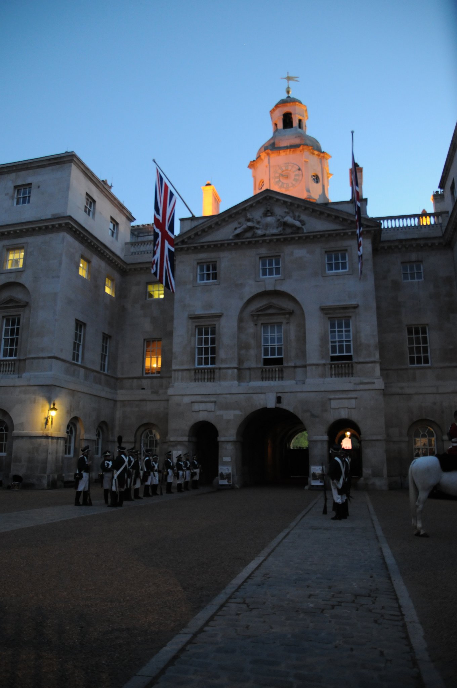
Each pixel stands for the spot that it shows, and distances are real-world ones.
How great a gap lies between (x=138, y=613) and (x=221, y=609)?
0.95m

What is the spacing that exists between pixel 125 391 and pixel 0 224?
40.9 feet

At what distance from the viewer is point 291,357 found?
30016mm

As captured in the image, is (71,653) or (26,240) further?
(26,240)

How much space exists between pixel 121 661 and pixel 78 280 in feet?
92.2

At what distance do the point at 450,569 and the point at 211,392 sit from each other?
71.6 feet

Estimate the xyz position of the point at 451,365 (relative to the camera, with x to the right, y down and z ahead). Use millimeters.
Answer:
(12479, 1211, 30312)

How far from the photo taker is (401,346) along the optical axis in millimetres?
31469

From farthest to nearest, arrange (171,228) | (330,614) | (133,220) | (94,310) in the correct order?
(133,220) → (94,310) → (171,228) → (330,614)

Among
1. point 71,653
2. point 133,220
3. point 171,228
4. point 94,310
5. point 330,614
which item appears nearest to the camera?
point 71,653

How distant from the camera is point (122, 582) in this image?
25.2ft

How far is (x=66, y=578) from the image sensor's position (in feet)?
25.8

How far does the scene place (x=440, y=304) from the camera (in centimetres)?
3145

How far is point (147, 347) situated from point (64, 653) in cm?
3092

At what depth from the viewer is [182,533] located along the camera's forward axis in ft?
40.3

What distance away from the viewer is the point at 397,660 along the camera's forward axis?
4883mm

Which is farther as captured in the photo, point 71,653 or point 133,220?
point 133,220

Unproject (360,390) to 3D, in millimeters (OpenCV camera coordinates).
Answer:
(6879, 2404, 28219)

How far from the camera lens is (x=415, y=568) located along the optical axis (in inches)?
344

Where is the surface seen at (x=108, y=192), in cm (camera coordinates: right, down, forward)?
(-783, -989, 3544)

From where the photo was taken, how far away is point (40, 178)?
104 ft

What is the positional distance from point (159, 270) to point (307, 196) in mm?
24776

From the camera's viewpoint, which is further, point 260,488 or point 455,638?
point 260,488
